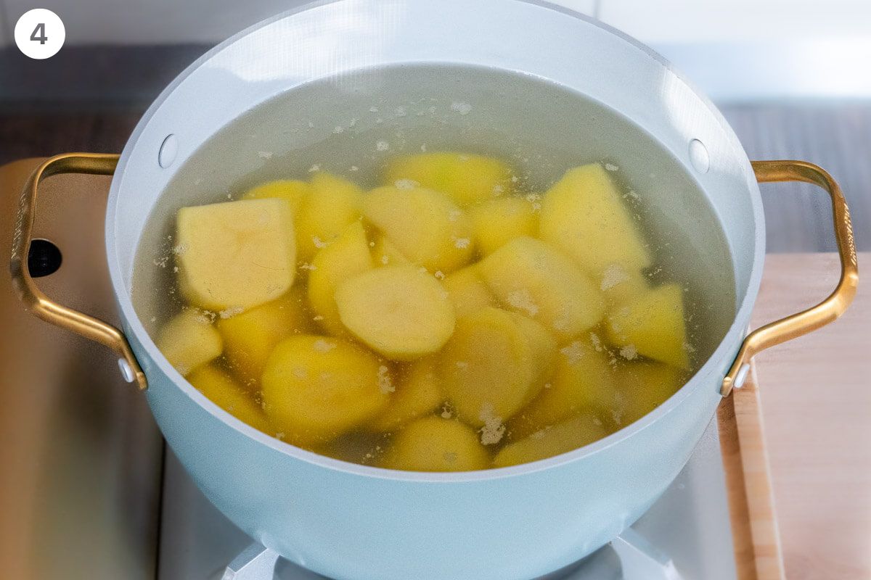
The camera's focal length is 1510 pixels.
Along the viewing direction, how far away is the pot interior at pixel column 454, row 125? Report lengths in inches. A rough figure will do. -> 27
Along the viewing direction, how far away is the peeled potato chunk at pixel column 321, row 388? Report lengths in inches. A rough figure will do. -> 23
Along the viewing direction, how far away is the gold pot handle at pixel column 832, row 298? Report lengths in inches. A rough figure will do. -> 22
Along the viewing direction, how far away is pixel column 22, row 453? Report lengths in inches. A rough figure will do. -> 26
